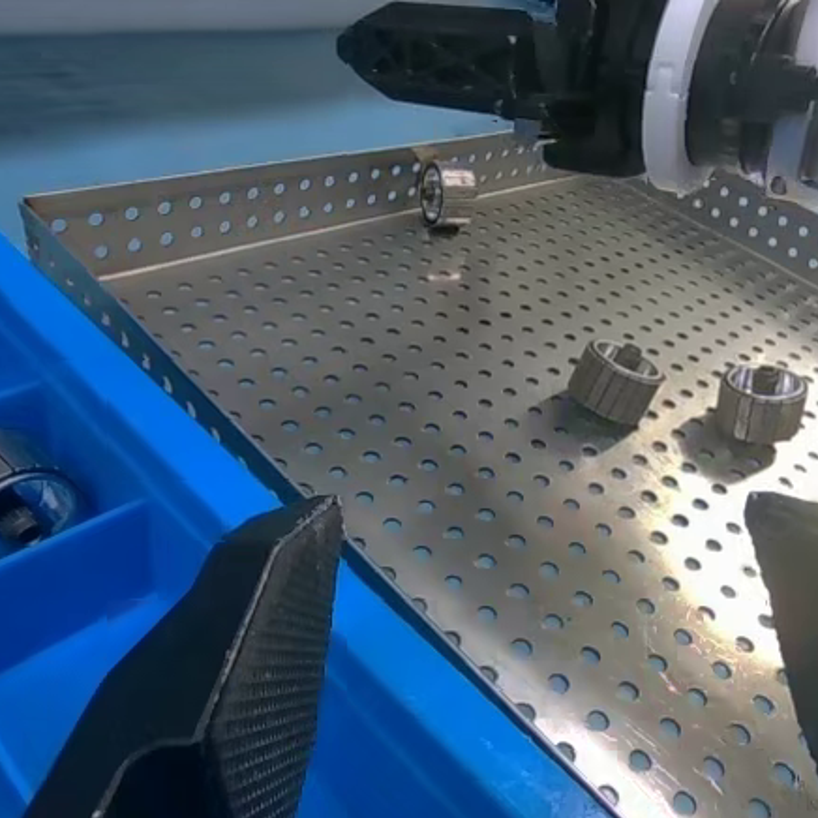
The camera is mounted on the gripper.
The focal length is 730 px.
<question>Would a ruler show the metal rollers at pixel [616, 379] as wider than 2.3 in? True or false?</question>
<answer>false</answer>
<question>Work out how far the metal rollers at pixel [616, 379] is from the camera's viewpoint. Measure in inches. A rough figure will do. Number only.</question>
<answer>12</answer>
